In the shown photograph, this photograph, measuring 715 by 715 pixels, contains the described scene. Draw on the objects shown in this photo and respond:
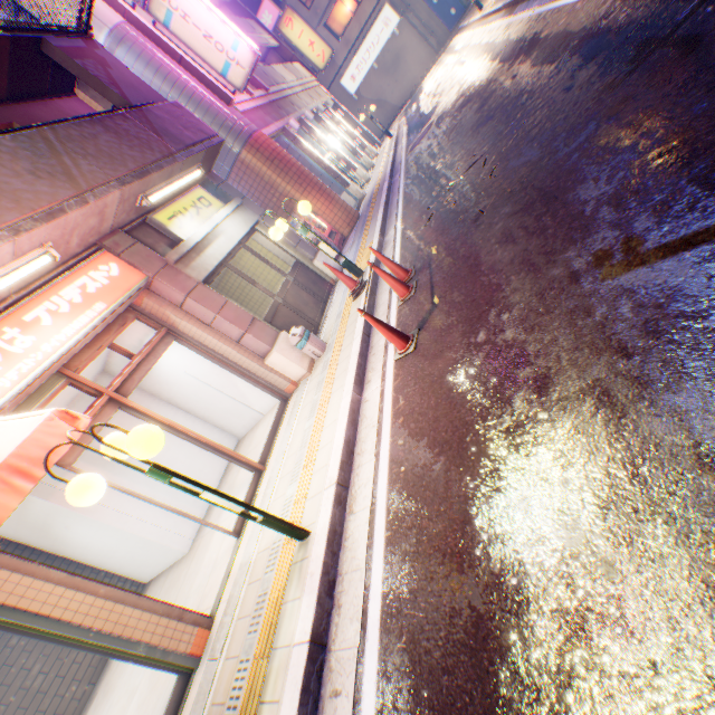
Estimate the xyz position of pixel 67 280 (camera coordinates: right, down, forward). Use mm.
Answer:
(-4207, -1110, 5188)

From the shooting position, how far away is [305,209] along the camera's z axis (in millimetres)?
7219

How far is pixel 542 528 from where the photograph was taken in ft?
6.68

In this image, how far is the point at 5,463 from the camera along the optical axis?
314cm

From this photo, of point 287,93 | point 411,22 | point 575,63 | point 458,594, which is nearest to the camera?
point 458,594

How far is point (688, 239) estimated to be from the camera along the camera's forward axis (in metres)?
2.28

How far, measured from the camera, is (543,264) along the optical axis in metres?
3.34

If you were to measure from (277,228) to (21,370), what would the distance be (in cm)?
485

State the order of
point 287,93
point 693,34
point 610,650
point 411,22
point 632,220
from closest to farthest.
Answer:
point 610,650
point 632,220
point 693,34
point 287,93
point 411,22

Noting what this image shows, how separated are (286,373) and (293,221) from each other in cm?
688

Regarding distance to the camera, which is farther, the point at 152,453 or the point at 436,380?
the point at 436,380

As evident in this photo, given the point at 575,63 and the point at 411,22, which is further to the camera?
the point at 411,22

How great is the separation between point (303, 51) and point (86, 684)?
29.3 m

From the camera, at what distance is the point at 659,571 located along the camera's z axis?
1538 millimetres

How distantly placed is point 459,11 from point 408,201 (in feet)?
102

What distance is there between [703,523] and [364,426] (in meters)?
3.25

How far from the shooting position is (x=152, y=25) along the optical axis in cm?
1197

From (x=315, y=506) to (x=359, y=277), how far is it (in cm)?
550

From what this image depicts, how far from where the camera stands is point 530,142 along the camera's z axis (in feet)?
16.8

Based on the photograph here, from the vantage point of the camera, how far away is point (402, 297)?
5.72 metres

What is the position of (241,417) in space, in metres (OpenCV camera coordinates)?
(-2.79, 1.44, 8.64)

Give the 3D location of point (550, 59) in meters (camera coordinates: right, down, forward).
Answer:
(3.43, -5.30, 6.37)
